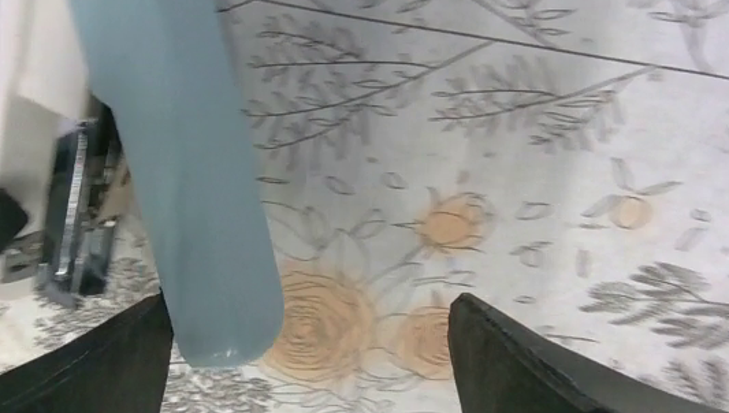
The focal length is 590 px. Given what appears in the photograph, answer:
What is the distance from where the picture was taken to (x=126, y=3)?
12.1cm

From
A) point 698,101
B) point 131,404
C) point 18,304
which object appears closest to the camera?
point 131,404

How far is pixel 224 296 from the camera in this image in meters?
0.131

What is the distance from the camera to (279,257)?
0.176 meters

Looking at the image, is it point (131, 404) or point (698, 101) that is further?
point (698, 101)

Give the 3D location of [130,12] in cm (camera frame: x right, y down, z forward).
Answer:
(-4.9, -4.1, 12.2)

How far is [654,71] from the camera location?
0.157m

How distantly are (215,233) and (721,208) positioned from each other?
135 mm

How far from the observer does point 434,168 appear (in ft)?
0.545

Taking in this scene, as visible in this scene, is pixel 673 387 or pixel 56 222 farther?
pixel 673 387

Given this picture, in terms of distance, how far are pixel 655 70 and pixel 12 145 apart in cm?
16.1

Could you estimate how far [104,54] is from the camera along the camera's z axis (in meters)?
0.123

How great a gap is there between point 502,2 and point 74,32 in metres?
0.102

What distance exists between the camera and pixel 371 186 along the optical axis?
16.8 centimetres

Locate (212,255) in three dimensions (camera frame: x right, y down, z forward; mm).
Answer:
(-34, 11, 130)

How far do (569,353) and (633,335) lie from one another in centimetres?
8.9

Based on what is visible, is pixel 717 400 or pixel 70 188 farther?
pixel 717 400

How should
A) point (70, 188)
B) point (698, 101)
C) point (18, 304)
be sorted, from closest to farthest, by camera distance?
point (70, 188) < point (698, 101) < point (18, 304)

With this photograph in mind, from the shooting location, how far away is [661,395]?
0.087 metres

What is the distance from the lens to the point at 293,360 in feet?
0.613

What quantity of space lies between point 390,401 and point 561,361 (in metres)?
0.102

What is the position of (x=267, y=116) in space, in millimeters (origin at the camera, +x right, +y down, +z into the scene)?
(-27, -24, 163)

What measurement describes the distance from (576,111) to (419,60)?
1.70 inches
